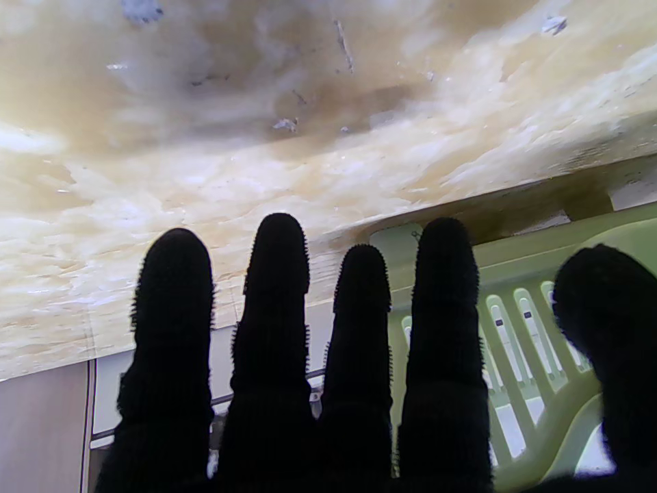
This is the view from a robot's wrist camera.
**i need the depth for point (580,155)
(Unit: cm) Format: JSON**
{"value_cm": 23.5}

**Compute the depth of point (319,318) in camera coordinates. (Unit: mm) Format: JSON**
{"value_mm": 618}

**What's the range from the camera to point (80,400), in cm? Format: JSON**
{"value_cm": 60.9}

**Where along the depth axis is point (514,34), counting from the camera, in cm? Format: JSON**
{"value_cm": 12.1}

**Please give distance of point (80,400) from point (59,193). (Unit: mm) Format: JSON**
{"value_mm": 592}

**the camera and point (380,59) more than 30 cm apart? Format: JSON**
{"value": false}

